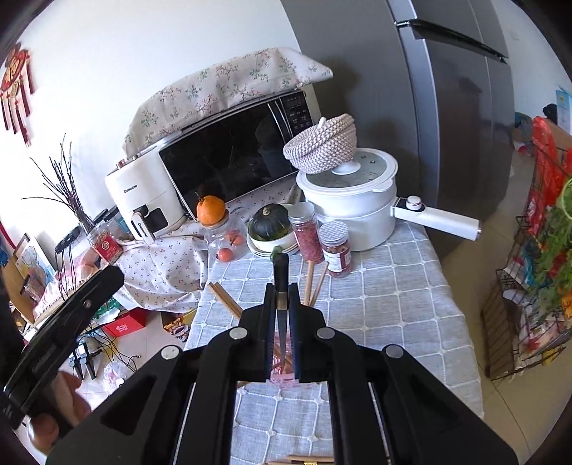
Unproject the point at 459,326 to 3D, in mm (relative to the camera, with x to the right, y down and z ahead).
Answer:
(329, 167, 283)

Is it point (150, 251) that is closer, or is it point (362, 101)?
point (362, 101)

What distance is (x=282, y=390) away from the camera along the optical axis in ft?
1.06

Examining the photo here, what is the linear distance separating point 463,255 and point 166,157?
1.13m

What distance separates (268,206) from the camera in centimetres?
57.5

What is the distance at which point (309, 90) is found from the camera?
806 millimetres

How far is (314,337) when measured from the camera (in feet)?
0.25

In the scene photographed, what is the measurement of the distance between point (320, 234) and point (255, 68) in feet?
1.52

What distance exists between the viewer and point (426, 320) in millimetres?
325

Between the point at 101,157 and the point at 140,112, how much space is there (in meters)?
0.53

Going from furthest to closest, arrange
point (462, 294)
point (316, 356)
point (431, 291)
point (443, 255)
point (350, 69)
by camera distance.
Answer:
point (443, 255) > point (462, 294) > point (350, 69) > point (431, 291) > point (316, 356)

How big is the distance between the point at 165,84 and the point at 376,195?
2.907 ft

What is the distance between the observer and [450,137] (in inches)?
15.35

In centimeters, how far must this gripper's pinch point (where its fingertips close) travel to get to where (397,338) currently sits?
32.2

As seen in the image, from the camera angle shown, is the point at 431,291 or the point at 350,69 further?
the point at 350,69

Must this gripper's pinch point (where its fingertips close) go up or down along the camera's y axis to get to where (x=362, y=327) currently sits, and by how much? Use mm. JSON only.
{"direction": "down", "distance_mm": 135}

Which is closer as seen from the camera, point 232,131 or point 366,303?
point 366,303

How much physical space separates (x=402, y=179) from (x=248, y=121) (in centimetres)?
49.0

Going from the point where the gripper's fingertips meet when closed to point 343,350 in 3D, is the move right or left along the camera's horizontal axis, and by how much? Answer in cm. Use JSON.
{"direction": "right", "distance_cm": 2.1}

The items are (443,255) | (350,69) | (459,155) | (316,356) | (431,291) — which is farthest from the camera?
(443,255)

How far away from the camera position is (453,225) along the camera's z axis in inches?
13.55

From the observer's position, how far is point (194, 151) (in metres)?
0.54

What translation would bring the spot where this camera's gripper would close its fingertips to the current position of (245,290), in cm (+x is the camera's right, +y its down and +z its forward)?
(-9.2, 9.9, 40.4)

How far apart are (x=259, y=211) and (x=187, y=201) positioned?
0.741ft

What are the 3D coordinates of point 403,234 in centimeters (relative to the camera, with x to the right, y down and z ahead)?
(30.5, -0.6, 49.6)

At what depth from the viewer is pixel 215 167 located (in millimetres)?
590

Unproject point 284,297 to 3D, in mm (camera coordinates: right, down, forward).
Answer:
(1, 32, 113)
